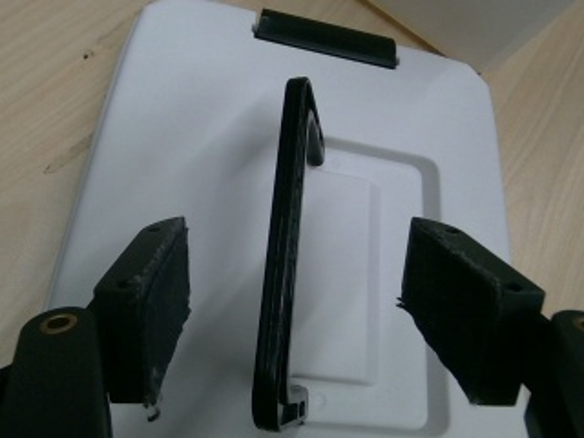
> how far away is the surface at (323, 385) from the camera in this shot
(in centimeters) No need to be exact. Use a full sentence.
The depth of the surface at (323, 385) is 14 cm.
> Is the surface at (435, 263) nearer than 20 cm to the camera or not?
yes
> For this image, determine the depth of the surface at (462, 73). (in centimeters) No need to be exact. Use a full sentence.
The camera is separated from the surface at (462, 73) by 20 cm.
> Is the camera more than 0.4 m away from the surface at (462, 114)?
no
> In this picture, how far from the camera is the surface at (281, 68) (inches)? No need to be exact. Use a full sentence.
The surface at (281, 68) lies at roughly 7 in from the camera.
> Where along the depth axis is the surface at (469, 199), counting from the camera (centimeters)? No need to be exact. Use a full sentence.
The surface at (469, 199) sits 18 cm from the camera.
